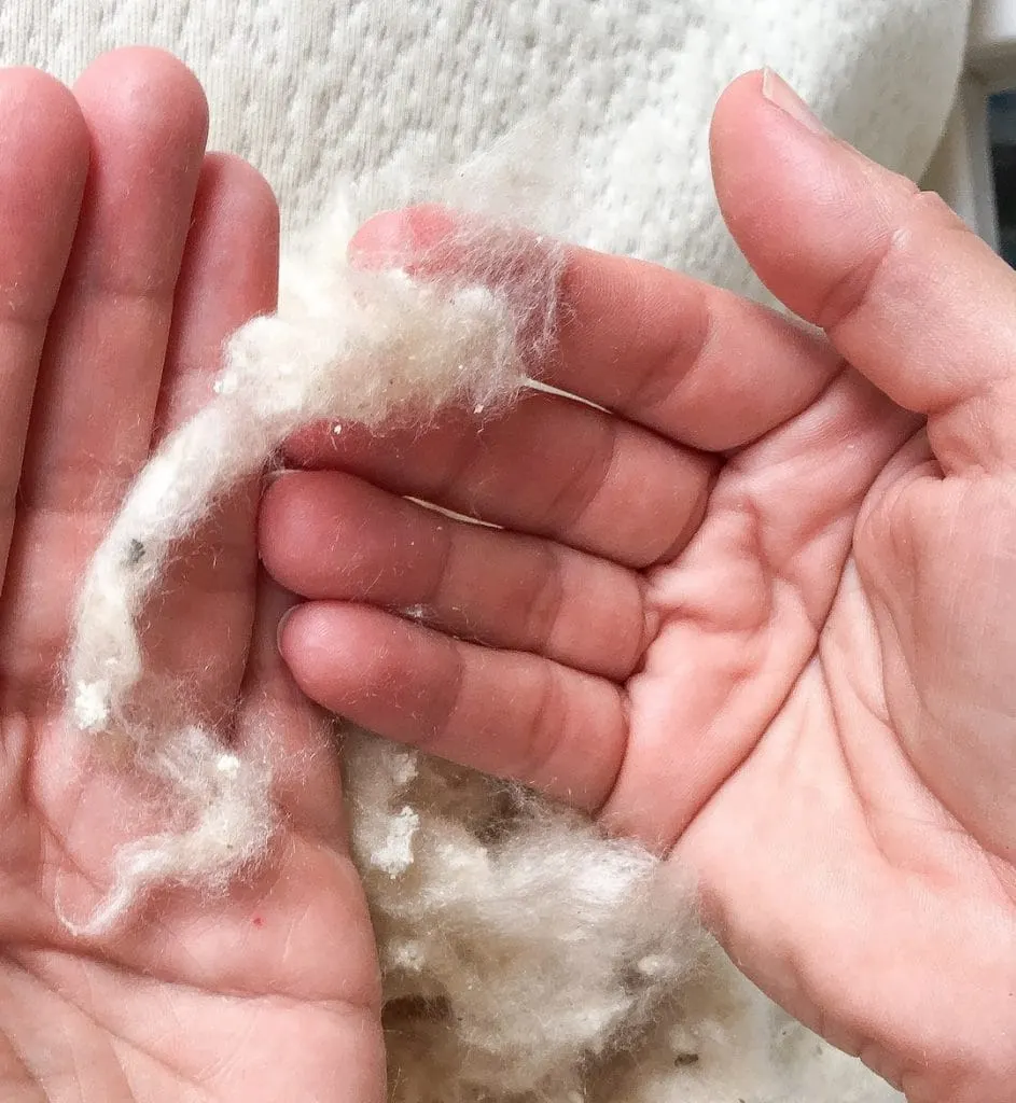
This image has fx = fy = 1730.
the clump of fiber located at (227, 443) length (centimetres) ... 11
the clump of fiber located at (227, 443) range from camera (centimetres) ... 22
